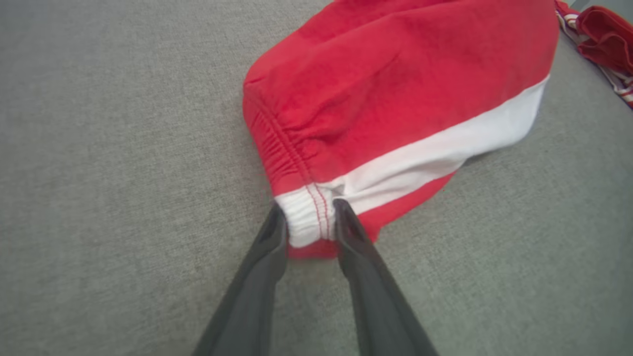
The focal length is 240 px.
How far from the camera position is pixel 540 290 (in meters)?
0.137

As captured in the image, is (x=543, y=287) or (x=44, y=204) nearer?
(x=44, y=204)

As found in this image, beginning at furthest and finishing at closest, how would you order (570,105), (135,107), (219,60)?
(570,105) > (219,60) > (135,107)

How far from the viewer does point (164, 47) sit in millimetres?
156

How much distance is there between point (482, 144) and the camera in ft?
0.441

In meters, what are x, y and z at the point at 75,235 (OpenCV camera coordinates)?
(-0.102, 0.021, 0.098)

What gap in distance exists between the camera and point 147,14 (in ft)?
0.568

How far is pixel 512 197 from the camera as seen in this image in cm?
15.6

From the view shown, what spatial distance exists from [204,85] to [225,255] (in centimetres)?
10.2

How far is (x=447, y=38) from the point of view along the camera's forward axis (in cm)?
11.9

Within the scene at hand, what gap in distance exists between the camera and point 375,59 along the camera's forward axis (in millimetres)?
106

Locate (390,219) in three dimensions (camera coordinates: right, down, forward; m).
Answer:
(0.037, 0.017, 0.122)

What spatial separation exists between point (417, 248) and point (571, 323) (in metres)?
0.107

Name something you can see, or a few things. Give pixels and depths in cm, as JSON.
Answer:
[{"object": "waistband", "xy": [308, 217], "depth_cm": 9.2}, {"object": "grey worktop", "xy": [98, 148], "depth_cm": 11.6}, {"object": "garment", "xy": [395, 89], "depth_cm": 11.3}]

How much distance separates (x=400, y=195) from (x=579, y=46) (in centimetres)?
35.8

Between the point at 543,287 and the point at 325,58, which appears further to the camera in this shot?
the point at 543,287

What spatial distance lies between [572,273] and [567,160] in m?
0.092

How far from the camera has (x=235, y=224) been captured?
0.114m
